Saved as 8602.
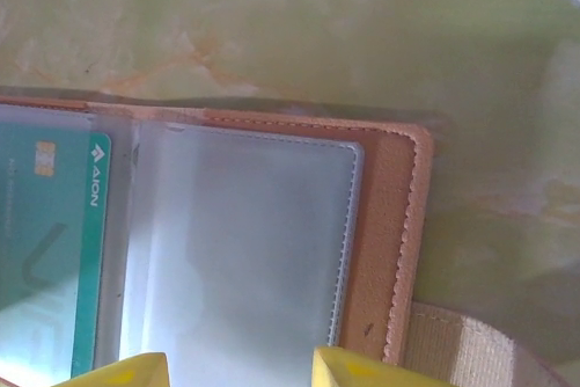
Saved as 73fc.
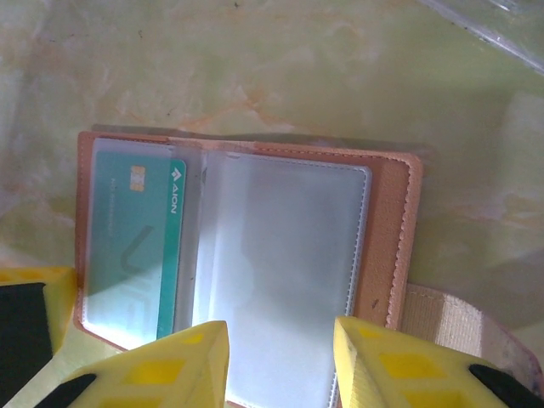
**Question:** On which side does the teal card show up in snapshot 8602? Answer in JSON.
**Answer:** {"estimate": "left"}

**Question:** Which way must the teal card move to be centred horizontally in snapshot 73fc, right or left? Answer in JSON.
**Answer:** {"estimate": "right"}

